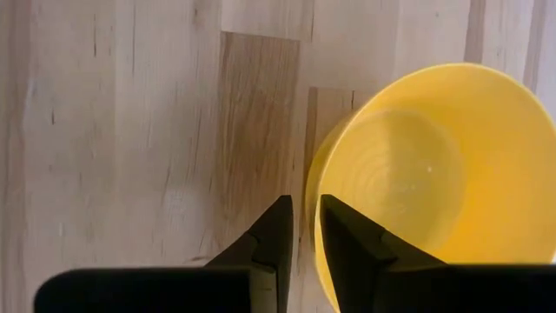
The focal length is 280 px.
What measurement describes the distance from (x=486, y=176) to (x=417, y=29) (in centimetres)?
8.6

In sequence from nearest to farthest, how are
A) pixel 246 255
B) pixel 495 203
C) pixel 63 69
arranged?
pixel 246 255, pixel 63 69, pixel 495 203

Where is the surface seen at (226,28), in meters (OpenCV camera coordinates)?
(-0.025, -0.061, 0.132)

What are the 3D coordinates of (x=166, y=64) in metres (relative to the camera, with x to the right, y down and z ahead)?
(-0.052, -0.042, 0.128)

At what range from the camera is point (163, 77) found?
0.128m

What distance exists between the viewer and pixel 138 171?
130 millimetres

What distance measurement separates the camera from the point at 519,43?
0.169 m

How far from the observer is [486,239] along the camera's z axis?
0.142 m

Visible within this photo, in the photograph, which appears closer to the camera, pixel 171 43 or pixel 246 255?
pixel 246 255

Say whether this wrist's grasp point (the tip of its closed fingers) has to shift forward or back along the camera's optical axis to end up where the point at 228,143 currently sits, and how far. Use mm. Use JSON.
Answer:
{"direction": "forward", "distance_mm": 28}

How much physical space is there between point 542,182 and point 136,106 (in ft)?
0.610

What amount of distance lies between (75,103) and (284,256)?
0.115 metres

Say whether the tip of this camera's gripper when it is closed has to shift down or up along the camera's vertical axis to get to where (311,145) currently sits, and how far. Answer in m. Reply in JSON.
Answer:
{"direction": "up", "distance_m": 0.025}

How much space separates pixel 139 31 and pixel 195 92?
3.5 centimetres

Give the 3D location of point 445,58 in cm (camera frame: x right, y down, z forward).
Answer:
(9.4, -5.6, 15.9)

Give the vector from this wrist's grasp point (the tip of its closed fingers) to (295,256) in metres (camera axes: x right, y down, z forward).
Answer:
(-0.002, 0.035, 0.042)

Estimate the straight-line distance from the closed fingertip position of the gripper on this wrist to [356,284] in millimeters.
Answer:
42

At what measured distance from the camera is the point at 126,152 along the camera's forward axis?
12.8cm

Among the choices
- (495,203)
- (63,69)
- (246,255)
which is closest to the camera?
(246,255)

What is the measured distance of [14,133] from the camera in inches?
4.64

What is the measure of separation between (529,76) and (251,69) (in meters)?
0.172

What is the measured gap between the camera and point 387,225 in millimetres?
153

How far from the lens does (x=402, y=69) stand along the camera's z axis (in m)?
0.154

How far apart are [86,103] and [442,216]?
0.188 m

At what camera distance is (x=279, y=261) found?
0.061 metres

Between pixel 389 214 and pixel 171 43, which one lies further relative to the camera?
pixel 389 214

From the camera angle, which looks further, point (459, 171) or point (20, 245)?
point (459, 171)
